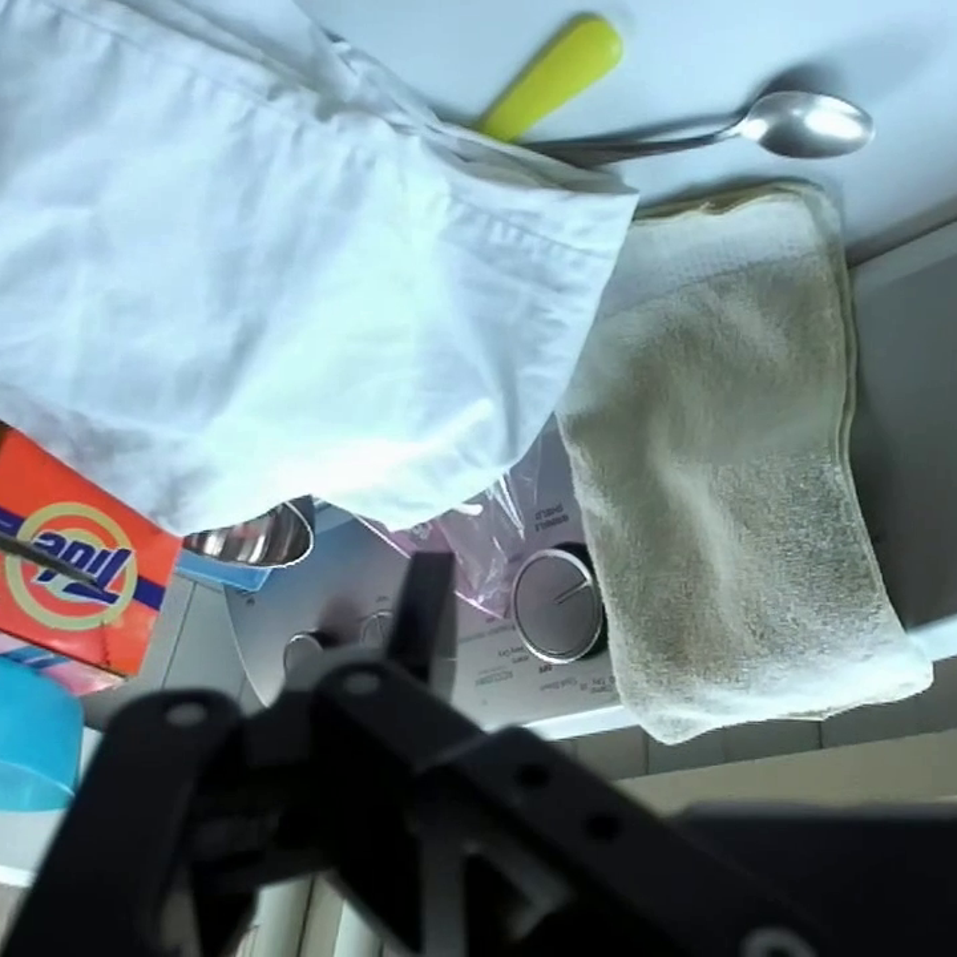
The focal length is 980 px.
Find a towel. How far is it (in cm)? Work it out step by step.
Pixel: (735, 453)
Edges: (674, 205), (781, 718)
Size in the image = sqrt((781 - 674)^2 + (718 - 205)^2) = 524 px
Actual size: about 26.9 cm
Depth = focal length * actual size / size in the image = 980 * 26.9 / 524 = 50.3 cm
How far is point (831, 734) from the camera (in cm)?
74.8
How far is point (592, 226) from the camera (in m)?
0.45
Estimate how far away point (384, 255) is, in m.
0.40
